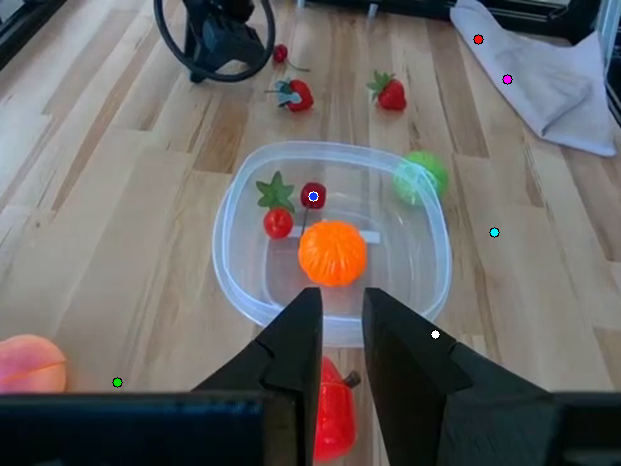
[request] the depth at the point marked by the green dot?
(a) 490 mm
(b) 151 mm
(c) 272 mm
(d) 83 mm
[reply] c
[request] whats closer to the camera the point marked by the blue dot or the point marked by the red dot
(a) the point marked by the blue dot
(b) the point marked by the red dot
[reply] a
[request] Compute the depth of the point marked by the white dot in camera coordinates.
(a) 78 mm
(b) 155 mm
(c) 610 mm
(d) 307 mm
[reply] a
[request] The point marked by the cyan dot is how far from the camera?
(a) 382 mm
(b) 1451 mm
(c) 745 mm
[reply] a
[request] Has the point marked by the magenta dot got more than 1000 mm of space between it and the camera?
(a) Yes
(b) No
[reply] b
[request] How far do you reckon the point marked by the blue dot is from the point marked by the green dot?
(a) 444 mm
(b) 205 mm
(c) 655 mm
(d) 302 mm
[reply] b
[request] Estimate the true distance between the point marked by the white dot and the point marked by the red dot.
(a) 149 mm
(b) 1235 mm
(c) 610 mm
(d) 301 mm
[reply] c
